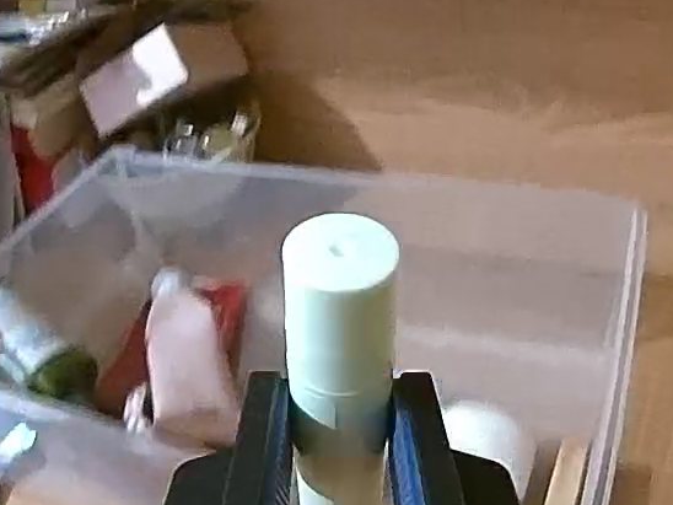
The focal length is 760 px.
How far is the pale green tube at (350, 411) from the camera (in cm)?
11.4
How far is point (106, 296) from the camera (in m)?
0.377
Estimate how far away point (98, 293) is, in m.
0.372
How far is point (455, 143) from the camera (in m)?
0.439
